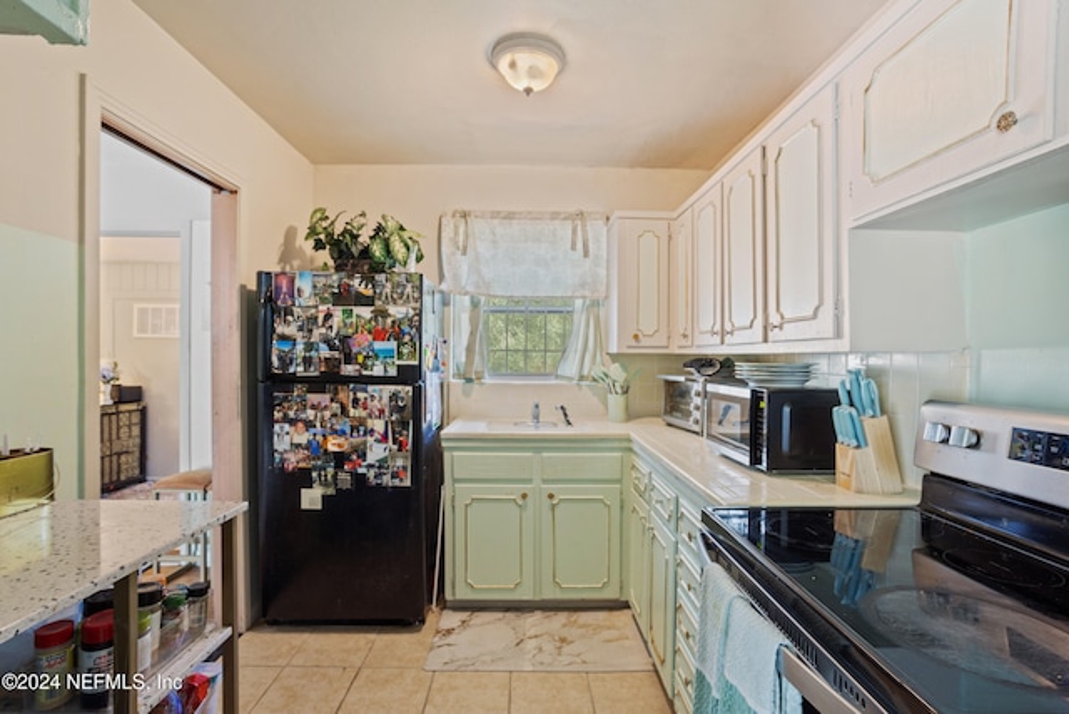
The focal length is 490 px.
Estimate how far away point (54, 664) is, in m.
0.875
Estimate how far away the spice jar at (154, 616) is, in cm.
98.9
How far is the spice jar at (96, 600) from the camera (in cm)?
97.7
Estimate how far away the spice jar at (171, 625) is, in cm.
108.8
